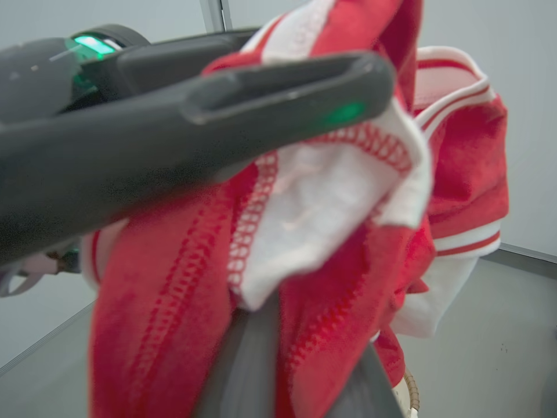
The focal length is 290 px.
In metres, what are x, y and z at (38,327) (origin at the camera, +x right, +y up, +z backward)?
(-0.513, -0.253, -0.600)

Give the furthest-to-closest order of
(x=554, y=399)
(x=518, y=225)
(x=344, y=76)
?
1. (x=518, y=225)
2. (x=554, y=399)
3. (x=344, y=76)

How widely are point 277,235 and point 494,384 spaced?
647 mm

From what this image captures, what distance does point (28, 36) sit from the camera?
18.15 inches

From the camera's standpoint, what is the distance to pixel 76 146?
0.175 feet

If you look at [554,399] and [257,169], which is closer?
[257,169]

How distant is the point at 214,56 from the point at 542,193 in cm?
75.6

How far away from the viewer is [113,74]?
91 millimetres

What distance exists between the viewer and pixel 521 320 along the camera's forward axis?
57.5cm

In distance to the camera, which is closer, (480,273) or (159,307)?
(159,307)

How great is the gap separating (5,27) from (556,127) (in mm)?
984

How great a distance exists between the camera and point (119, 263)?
0.064 metres

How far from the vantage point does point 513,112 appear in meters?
0.539

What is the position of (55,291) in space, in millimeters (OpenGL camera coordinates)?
(-479, -177, -611)

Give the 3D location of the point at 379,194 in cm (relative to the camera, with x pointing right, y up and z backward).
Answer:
(2.3, 0.3, -6.4)

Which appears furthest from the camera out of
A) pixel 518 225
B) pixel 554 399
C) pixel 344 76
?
pixel 518 225

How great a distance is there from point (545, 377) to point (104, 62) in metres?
0.750

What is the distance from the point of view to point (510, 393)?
0.468 metres

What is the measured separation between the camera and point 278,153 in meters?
0.068

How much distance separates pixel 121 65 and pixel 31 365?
29.49 inches

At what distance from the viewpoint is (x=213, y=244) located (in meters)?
0.066

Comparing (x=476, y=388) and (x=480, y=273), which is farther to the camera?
(x=480, y=273)

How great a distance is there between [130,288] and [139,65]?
0.234 ft
